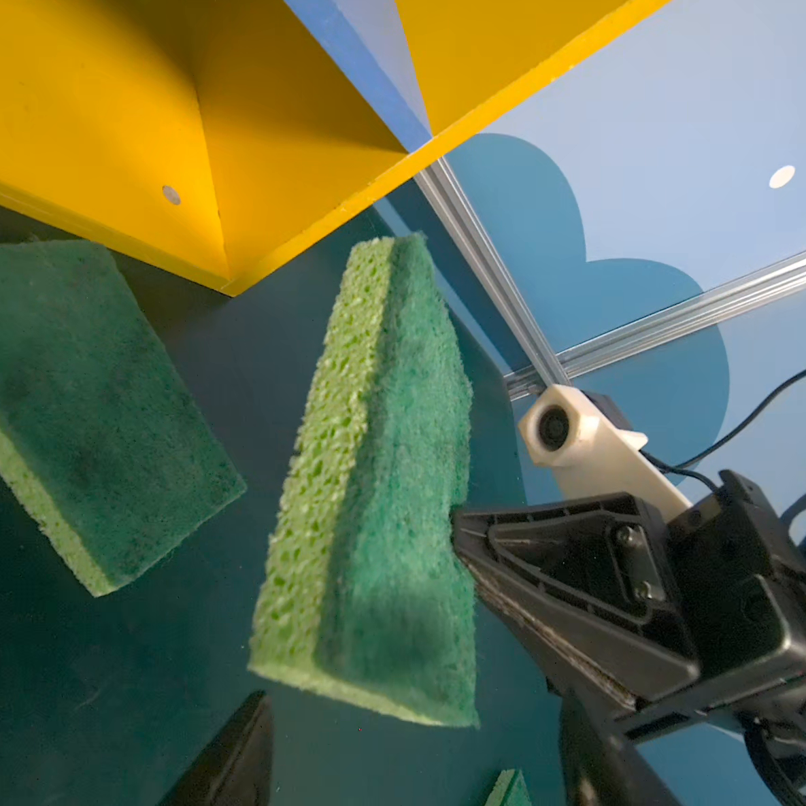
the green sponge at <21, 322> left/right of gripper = left
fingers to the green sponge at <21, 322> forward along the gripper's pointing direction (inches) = 3.7
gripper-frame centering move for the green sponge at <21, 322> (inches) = 5.1 to the left and 2.1 up
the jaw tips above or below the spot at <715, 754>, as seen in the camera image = above
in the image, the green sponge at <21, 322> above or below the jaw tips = above
